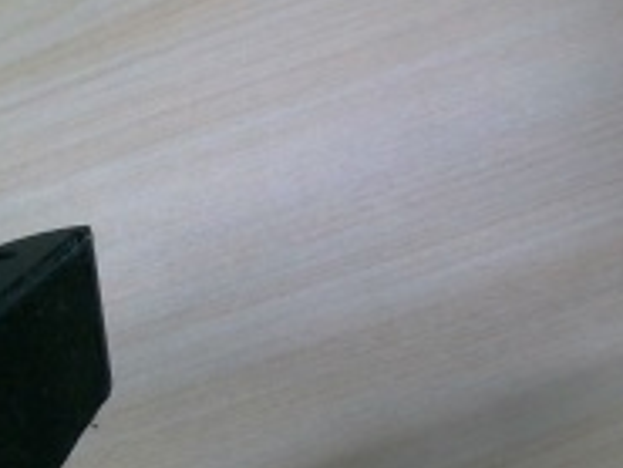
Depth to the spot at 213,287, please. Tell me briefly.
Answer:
About 15.0cm.
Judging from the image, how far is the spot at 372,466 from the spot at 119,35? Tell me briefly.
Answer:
Around 11.0cm, point to point.
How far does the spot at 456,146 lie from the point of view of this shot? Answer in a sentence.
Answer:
The depth is 15.1cm.
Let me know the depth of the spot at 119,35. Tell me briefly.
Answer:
About 17.2cm.
